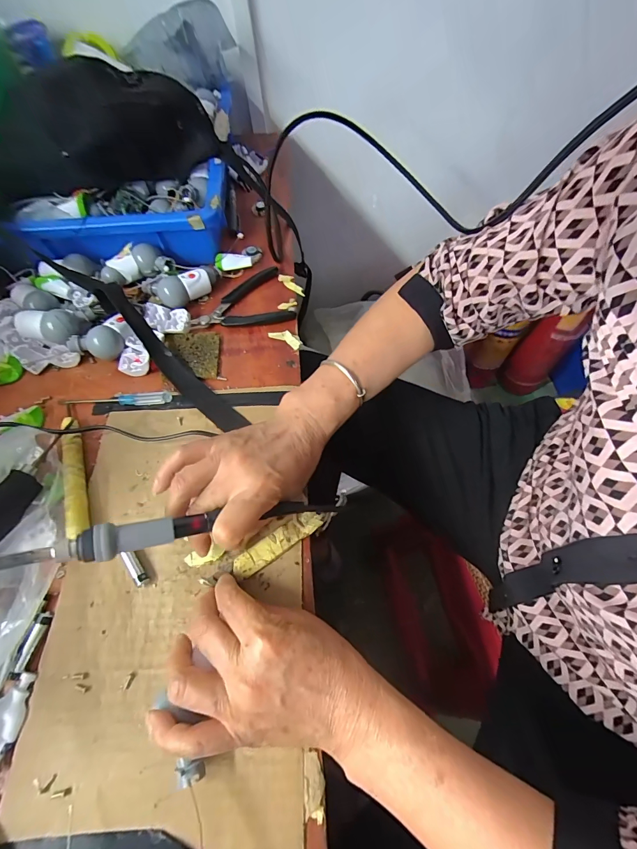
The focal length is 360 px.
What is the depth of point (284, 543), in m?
0.294
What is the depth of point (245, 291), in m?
0.419
